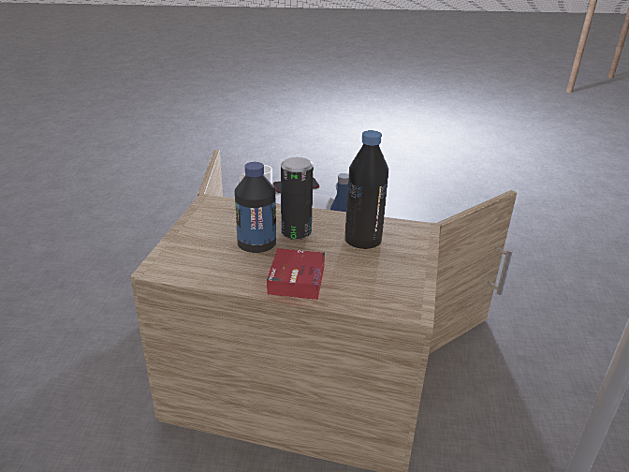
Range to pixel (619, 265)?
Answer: 151.9 cm
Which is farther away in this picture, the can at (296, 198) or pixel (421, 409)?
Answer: pixel (421, 409)
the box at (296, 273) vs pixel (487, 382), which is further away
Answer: pixel (487, 382)
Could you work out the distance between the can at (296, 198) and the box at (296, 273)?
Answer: 14.5 cm
